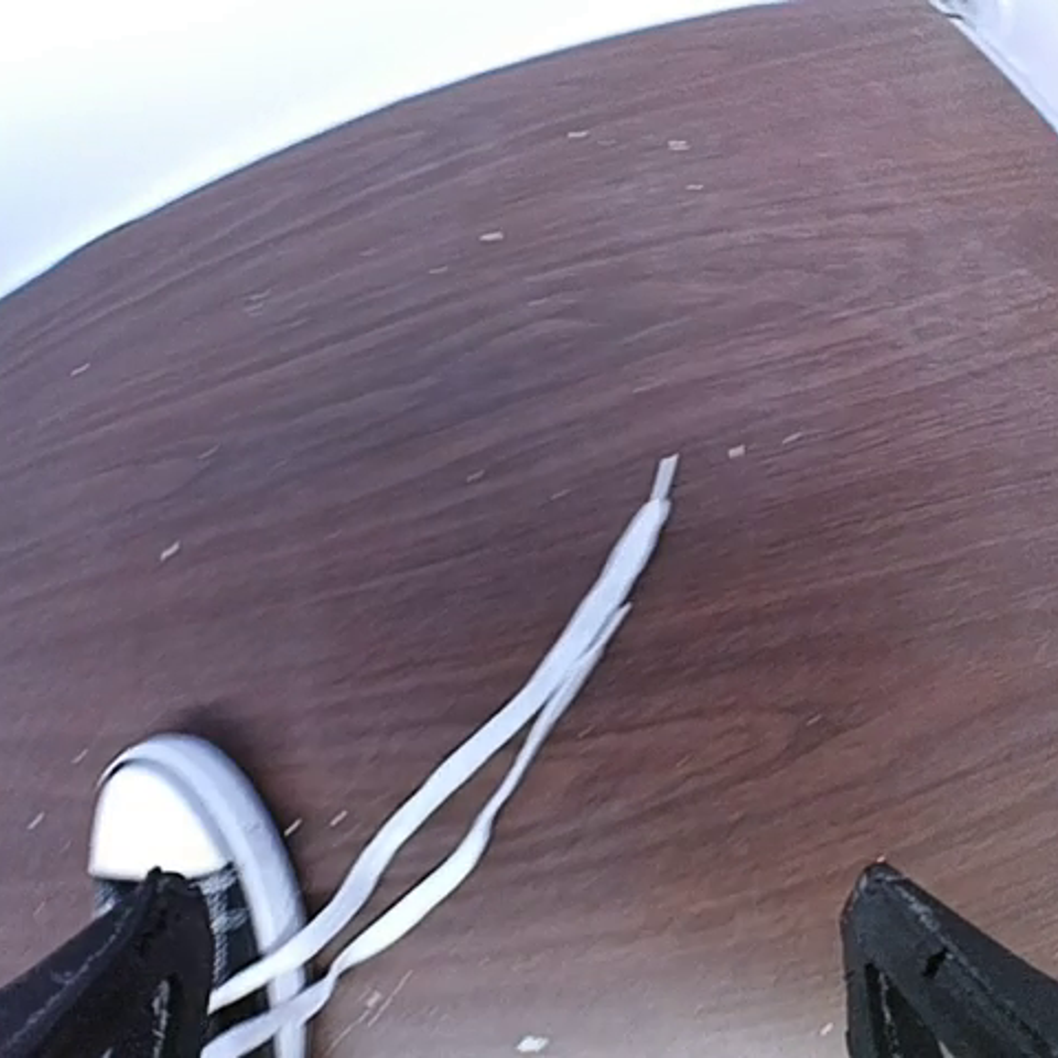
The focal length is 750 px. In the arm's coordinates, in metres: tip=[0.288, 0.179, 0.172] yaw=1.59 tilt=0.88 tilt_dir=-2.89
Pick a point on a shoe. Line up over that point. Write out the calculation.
Shoe: at (179, 810)
Spot straight below the gripper: (657, 875)
Error right in the image ~ -0.169 m
Error up in the image ~ 0.021 m
Image right, in the arm's axes = (cos(yaw), sin(yaw)) = (cos(1.59), sin(1.59)) = (-0.019, 1.000)
Image up, in the arm's axes = (-sin(yaw), cos(yaw)) = (-1.000, -0.019)
Move = error right * image right + error up * image up = -0.169 * (-0.019, 1.000) + 0.021 * (-1.000, -0.019) = (-0.018, -0.169) m
Target = tip + move = (0.288, 0.179) + (-0.018, -0.169) = (0.270, 0.010) m
Length of the move = sqrt((-0.018)**2 + (-0.169)**2) = 0.170 m
Lined up before the move (within 0.02 m)? 0.170 >= 0.02, so no
